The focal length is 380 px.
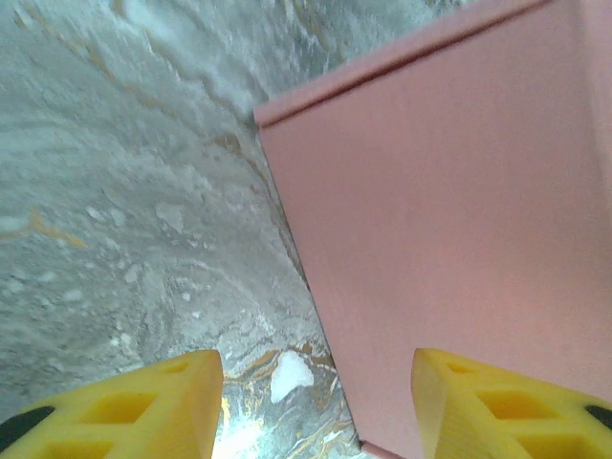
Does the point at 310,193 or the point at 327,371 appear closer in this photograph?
the point at 310,193

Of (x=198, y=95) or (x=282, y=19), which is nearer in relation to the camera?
(x=198, y=95)

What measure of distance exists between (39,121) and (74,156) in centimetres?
1.1

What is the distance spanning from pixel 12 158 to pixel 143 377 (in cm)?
6.5

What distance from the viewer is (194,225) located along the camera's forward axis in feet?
0.404

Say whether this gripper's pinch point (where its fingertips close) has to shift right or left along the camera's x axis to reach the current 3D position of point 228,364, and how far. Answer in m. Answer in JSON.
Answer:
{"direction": "left", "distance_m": 0.030}

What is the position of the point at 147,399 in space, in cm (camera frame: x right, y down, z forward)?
(-3.1, 3.2, 7.0)

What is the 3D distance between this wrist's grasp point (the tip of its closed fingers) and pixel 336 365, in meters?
0.074

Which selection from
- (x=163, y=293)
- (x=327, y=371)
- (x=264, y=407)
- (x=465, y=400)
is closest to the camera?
(x=465, y=400)

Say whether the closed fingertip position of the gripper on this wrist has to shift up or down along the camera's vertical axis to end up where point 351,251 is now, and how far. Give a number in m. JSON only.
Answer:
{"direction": "up", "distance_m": 0.027}

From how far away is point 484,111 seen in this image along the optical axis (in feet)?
0.292

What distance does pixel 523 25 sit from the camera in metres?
0.078

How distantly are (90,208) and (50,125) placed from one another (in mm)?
24

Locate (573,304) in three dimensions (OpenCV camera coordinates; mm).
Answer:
(65, 19, 92)

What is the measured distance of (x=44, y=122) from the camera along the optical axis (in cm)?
9.7

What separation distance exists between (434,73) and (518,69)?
19mm

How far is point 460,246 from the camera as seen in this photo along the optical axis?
0.343ft

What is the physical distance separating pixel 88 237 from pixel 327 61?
0.412 ft

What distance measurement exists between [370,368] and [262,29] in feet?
0.460

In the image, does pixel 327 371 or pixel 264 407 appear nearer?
pixel 264 407

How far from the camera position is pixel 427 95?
0.314ft

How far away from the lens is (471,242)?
102mm

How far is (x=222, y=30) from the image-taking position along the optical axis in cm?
13.4

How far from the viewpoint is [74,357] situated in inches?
3.86

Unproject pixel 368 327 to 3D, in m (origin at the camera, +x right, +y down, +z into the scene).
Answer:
(0.022, 0.036, 0.140)

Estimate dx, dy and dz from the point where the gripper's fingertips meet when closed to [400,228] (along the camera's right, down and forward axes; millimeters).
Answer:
(26, -36, 22)

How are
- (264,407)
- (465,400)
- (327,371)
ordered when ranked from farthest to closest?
(327,371)
(264,407)
(465,400)
